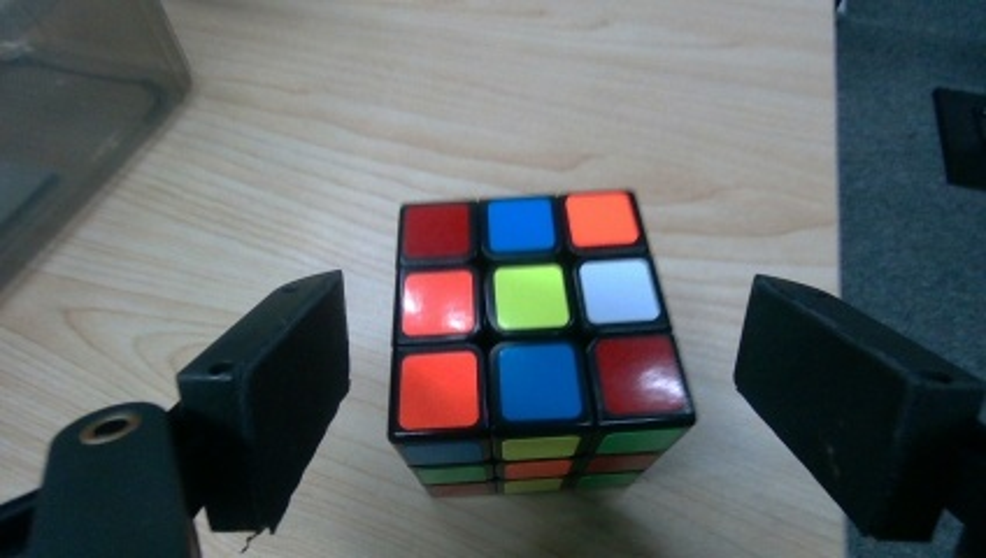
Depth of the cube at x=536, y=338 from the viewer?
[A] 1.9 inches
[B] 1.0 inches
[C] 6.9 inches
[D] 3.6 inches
D
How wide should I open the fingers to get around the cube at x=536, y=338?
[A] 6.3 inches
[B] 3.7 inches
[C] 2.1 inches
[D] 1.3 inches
C
